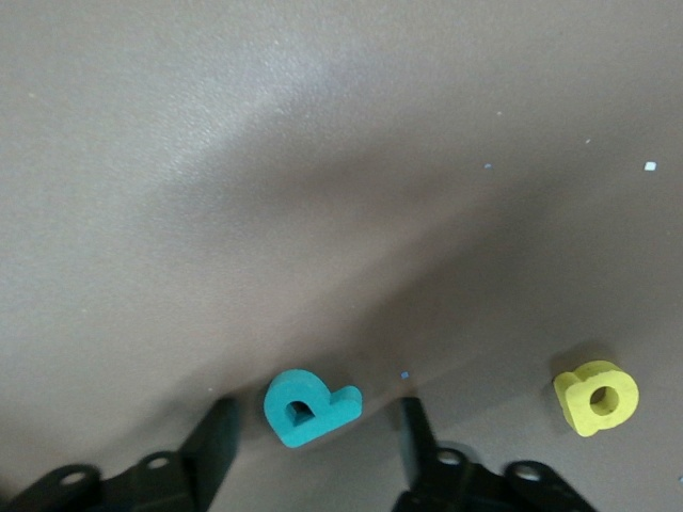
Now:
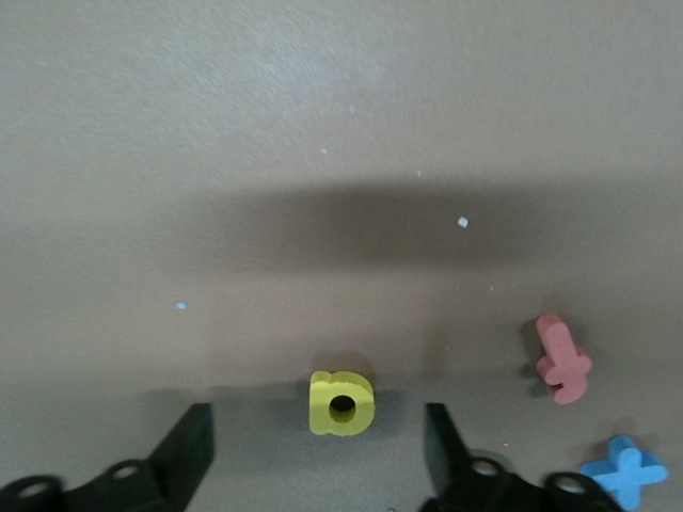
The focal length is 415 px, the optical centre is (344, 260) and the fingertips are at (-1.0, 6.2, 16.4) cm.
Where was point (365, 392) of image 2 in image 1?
[621, 374]
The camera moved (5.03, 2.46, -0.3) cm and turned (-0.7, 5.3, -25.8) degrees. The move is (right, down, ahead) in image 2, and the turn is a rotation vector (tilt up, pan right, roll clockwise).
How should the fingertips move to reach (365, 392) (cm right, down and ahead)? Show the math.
In image 1: (621, 374)
Lens distortion: small
With the camera's turn undone = (621, 374) rotated by (0.7, -5.3, 25.8) degrees = (498, 459)
Parallax in x = 498 - 365 = 133 px
Pixels from centre = 498 - 344 = 154 px
Depth = (focal length · move right - pixels from centre · move ahead) / parallax = (415 · 5.03 - 154 · (-0.3)) / 133 = (2087.45 - (-46.2)) / 133 = 2133.65 / 133 = 16.0 cm
Right of the camera = (x - centre x) · depth / focal length = (365 - 344) · 16.0 / 415 = 0.8 cm
Down from the camera = (y - centre y) · depth / focal length = (392 - 260) · 16.0 / 415 = 5.1 cm
Offset = (right, down, depth) - fingertips = (0.8, 5.1, 16.0) - (-1.0, 6.2, 16.4) = (1.8, -1.1, -0.4) cm
If I closed now, would that point be between the fingertips? maybe
